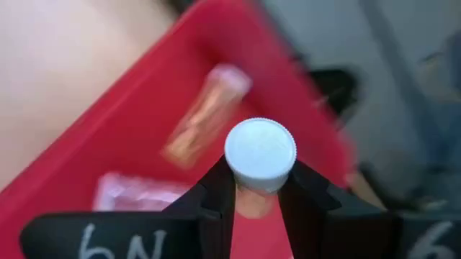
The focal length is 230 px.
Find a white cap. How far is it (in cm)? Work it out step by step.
Position in the image: (260, 146)
Edges: (226, 138), (291, 167)
Size in the image = √((291 - 226)² + (167 - 138)²) = 71 px
Physical size ≈ 2.7 cm
Depth = focal length × physical size / size in the image = 230 × 2.7 / 71 = 8.7 cm
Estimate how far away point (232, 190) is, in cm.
8.5
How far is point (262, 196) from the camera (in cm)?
9.7
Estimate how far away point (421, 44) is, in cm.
100.4
